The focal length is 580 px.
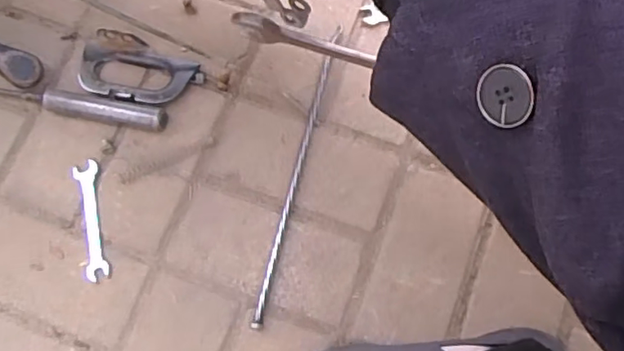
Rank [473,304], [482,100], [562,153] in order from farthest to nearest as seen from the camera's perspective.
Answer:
[473,304], [482,100], [562,153]

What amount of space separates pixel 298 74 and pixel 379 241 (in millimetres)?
208

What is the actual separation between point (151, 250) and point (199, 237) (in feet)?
0.169

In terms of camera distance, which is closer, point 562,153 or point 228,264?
point 562,153

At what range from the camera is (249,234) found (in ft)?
1.979

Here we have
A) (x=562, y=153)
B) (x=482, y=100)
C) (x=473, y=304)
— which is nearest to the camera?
(x=562, y=153)

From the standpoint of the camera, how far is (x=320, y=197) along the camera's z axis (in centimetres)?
61.0

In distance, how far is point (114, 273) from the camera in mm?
598

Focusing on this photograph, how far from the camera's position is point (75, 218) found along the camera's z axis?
24.44 inches

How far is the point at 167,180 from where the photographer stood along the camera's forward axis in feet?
2.043

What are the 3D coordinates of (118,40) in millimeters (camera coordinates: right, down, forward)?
(-222, -156, 662)

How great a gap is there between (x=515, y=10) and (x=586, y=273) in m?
0.081

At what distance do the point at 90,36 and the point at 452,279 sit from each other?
19.38 inches

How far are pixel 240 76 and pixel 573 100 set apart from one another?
0.518m

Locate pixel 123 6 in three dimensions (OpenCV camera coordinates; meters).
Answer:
(-0.221, -0.198, 0.675)

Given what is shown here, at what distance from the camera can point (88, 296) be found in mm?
596

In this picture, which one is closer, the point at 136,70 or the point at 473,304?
the point at 473,304

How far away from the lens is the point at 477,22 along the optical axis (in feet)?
0.609

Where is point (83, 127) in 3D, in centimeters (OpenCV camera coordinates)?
(-25.4, -5.3, 63.9)

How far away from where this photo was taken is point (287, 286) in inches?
23.30

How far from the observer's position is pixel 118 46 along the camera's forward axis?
664 mm

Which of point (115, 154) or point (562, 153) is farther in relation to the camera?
point (115, 154)

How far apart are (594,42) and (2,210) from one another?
62.5 centimetres
